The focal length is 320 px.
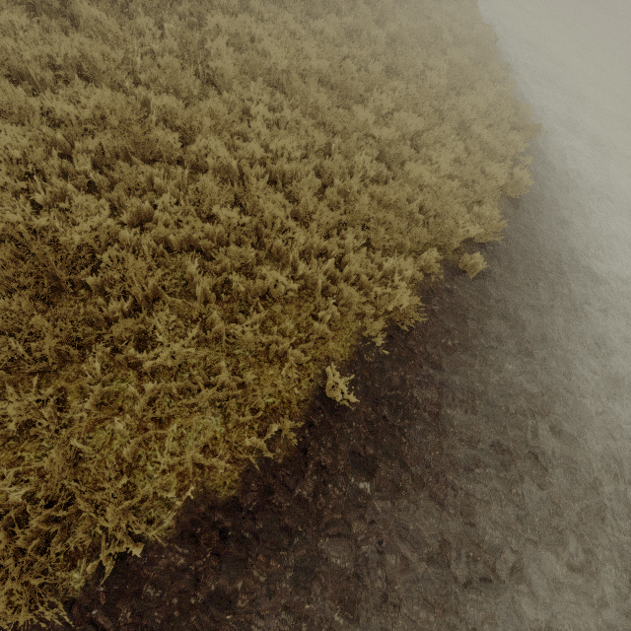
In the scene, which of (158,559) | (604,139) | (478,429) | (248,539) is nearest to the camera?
(158,559)

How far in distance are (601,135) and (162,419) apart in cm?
2137

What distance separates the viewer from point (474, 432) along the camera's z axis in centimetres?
471

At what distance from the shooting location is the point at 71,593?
2.65m

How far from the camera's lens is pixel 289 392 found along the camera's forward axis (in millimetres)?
4062

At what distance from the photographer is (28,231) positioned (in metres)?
3.61

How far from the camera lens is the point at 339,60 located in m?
8.20

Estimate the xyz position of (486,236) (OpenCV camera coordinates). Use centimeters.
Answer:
(367, -170, 676)

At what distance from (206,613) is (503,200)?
10.0 m

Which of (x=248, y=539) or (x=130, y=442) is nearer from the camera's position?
(x=130, y=442)

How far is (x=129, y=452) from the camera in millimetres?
3119

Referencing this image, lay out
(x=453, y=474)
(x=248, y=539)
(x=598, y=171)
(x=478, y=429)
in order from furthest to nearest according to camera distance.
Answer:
1. (x=598, y=171)
2. (x=478, y=429)
3. (x=453, y=474)
4. (x=248, y=539)

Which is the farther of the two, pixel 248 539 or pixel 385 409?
pixel 385 409

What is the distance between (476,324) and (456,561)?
3669 mm

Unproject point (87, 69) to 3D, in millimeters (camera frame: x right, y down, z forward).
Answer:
(-3713, -4002, 5133)

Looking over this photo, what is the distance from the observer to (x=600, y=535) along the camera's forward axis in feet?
15.0

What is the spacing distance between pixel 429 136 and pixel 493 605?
8.86 metres

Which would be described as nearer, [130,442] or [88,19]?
[130,442]

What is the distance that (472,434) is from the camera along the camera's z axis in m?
4.68

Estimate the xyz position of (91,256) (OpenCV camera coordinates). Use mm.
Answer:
(-2837, -742, 3990)

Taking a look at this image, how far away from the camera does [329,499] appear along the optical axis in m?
3.64

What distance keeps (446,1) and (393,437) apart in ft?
70.8

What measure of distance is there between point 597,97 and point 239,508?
27.8 m
